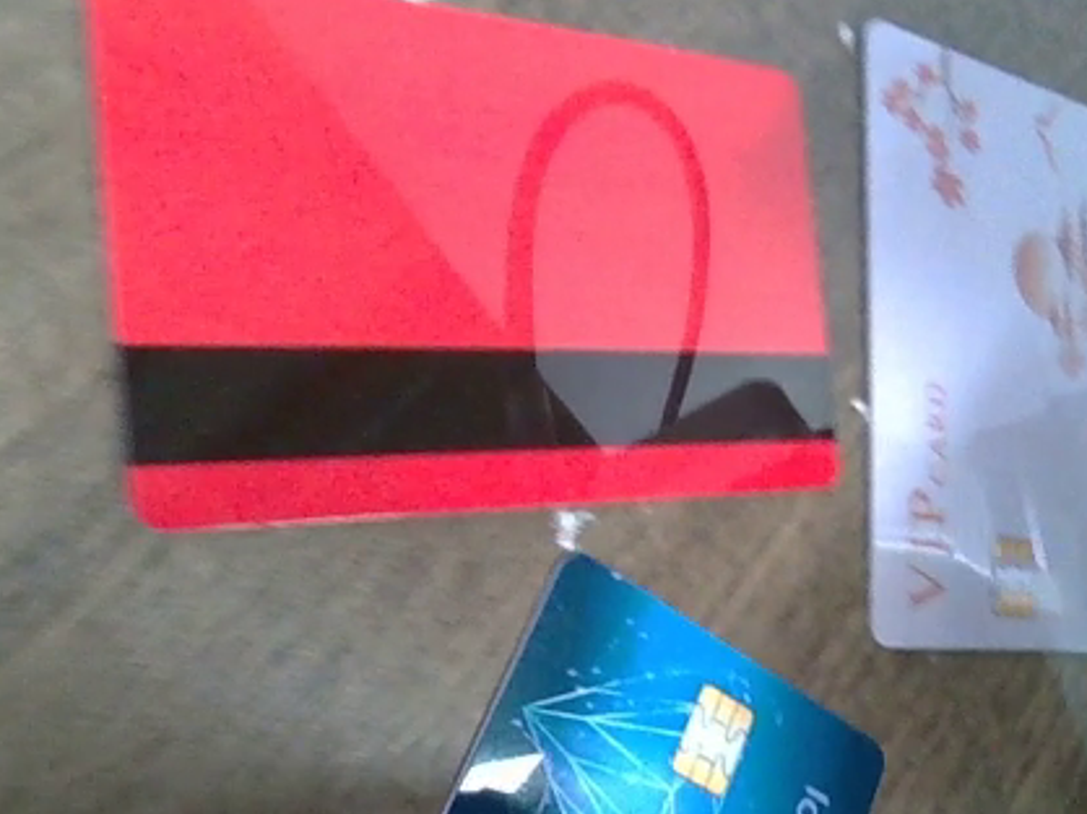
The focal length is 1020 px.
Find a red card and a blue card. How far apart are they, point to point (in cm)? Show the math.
Red card: at (445, 258), depth ≈ 10.7 cm
Blue card: at (635, 739), depth ≈ 11.3 cm
Difference across the image ≈ 5.6 cm
Depth difference = 11.3 − 10.7 = 0.6 cm
Straight-line distance = √(difference across the image² + depth difference²) = √(5.6² + 0.6²) = 5.6 cm
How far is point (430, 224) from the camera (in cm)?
10.6
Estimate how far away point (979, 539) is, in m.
0.142
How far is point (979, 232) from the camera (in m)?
0.147
